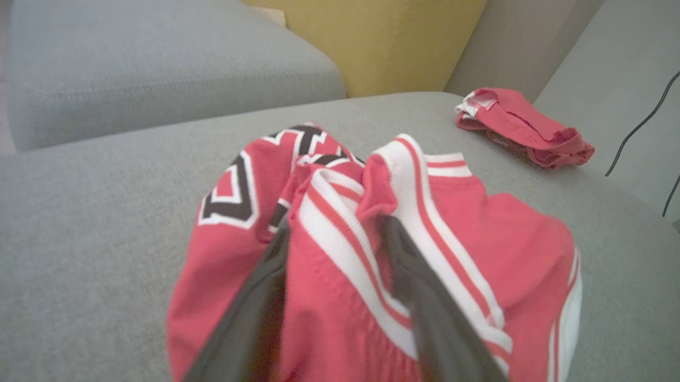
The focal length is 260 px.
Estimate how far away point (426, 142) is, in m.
0.291
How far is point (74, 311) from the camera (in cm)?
10.6
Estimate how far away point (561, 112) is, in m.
0.782
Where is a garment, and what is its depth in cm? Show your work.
Location: (496, 112)
Edges: (465, 97), (590, 157)
Apparent size = sqrt((590 - 465)**2 + (157 - 97)**2) = 139 px
True size ~ 17.7 cm
Distance = focal length * true size / apparent size = 260 * 17.7 / 139 = 33.1 cm
